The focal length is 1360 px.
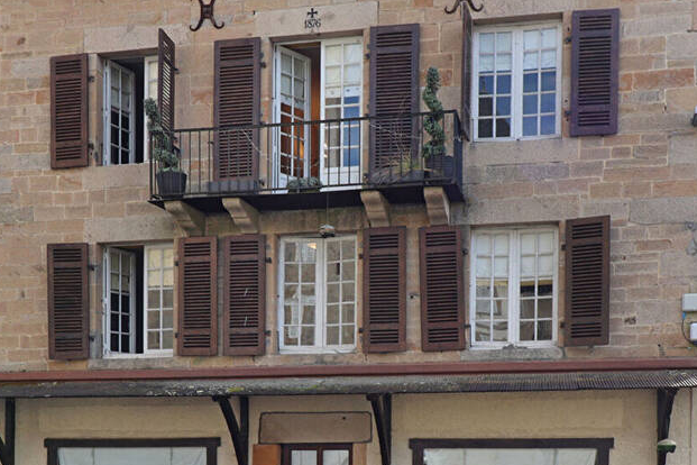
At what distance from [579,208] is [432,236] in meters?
1.69

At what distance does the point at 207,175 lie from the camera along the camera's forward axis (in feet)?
53.9

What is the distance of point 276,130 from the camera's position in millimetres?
16231

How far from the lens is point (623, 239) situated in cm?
1501

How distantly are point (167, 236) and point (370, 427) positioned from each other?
3.46 m

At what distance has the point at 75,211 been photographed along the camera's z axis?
17.0 meters

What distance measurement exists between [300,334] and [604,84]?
4.58 m

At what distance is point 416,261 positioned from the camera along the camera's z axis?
15.7m

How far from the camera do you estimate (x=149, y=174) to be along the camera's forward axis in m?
16.7

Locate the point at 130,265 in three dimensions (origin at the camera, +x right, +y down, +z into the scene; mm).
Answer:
(-2799, 425, 17498)

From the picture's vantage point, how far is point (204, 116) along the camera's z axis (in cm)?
1665

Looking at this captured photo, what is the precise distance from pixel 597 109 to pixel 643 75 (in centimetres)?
62

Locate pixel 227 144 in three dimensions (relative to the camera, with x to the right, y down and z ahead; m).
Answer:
(-1.45, -1.06, 16.29)

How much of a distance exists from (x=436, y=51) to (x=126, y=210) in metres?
4.32

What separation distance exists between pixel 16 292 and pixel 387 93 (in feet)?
17.8

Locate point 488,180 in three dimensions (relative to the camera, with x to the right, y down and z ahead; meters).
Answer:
(1.60, -0.60, 15.52)

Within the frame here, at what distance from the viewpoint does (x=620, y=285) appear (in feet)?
49.0

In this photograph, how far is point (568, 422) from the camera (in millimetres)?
15050
